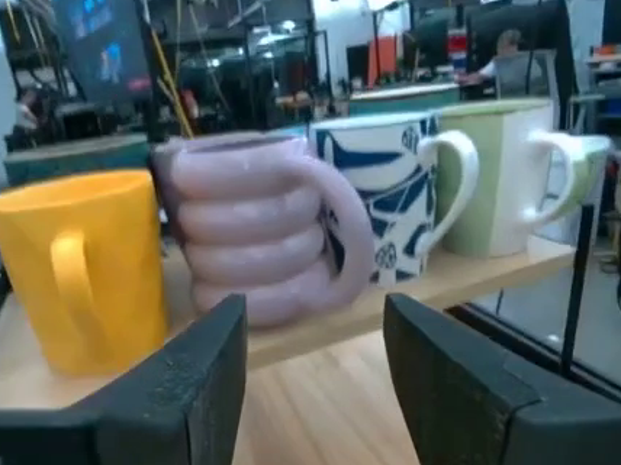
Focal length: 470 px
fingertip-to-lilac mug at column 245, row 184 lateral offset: 2.7 centimeters to the left
